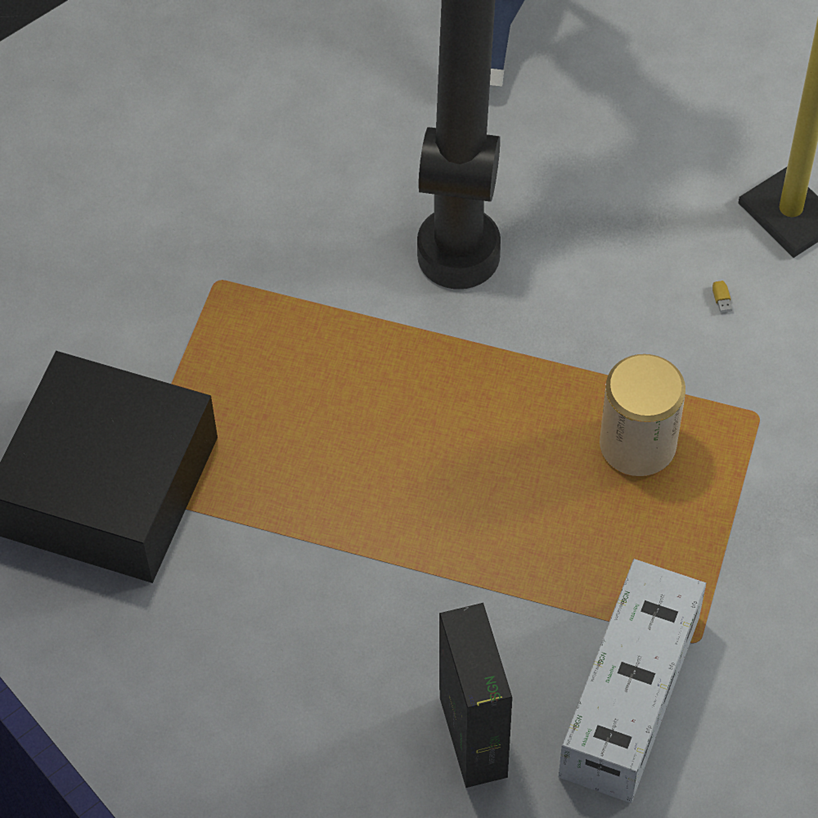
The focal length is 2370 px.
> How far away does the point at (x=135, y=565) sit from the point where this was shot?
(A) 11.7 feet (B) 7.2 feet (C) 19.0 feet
(B)
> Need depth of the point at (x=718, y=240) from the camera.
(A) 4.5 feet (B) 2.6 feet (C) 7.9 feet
(C)
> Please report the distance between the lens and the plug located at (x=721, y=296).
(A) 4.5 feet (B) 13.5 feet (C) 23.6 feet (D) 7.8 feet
(D)
